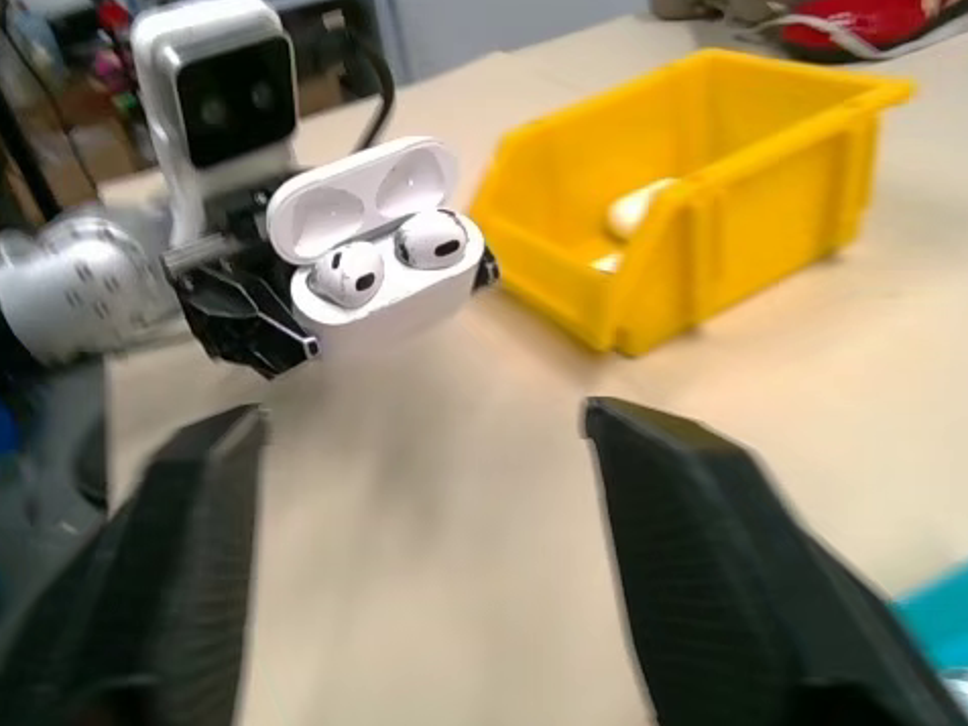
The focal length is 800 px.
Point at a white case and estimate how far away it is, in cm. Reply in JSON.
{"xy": [358, 198], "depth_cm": 20.8}
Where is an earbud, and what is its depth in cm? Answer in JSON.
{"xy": [344, 279], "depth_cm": 20.6}
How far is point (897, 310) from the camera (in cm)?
35.3
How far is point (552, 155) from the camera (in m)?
0.416
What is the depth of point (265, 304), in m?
0.240
